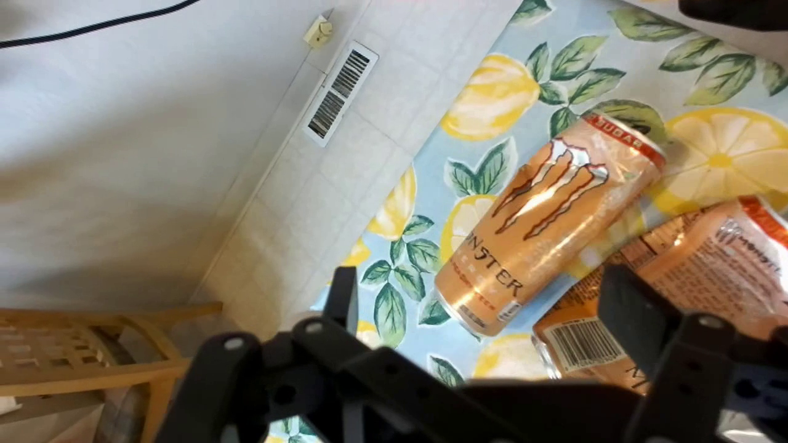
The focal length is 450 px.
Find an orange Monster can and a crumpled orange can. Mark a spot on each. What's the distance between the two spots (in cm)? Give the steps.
Orange Monster can: pixel (548, 228), depth ≈ 25.5 cm
Crumpled orange can: pixel (585, 347), depth ≈ 24.8 cm
Difference in the image plane ≈ 6.8 cm
Depth difference = 25.5 - 24.8 = 0.7 cm
Total distance = √(difference in the image plane² + depth difference²) = √(6.8² + 0.7²) = 6.8 cm
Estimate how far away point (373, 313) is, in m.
0.38
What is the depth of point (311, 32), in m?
1.35
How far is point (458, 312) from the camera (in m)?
0.28
